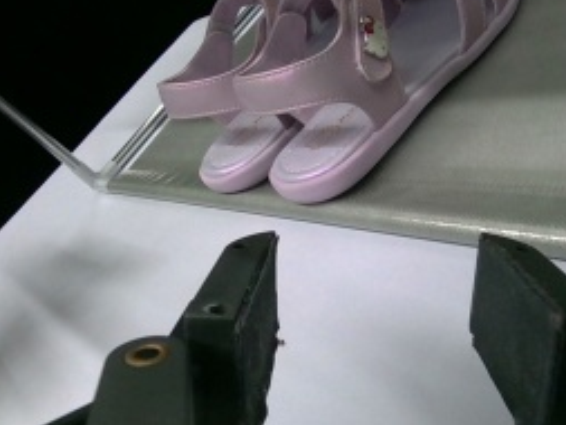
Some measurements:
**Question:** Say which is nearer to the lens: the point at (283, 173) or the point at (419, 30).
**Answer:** The point at (283, 173).

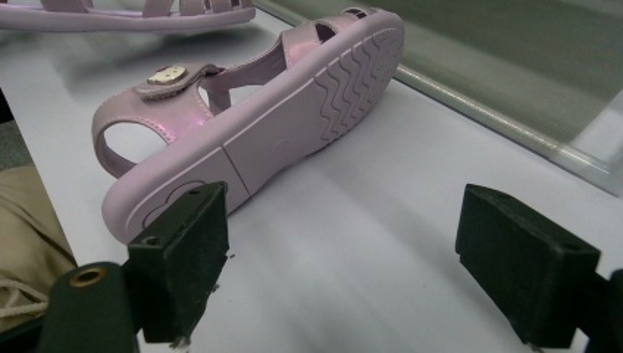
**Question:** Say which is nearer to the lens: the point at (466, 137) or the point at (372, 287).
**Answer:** The point at (372, 287).

